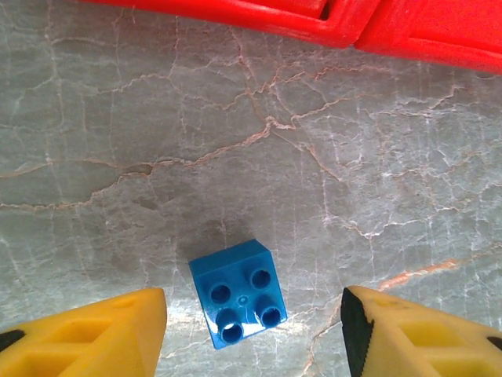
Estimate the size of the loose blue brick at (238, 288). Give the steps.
Actual size ≈ 3.5 cm
Endpoints: (225, 249), (254, 334)
Size in pixels = √((254 − 225)² + (334 − 249)²) = 90 px
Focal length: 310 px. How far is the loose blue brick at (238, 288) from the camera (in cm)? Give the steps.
Distance from the camera = focal length × actual size / size in pixels = 310 × 3.5 / 90 = 12.1 cm
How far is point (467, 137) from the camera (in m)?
0.17
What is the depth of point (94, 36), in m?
0.12
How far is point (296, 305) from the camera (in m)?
0.15
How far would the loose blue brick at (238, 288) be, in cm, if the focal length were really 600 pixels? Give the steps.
Distance from the camera = focal length × actual size / size in pixels = 600 × 3.5 / 90 = 23.3 cm
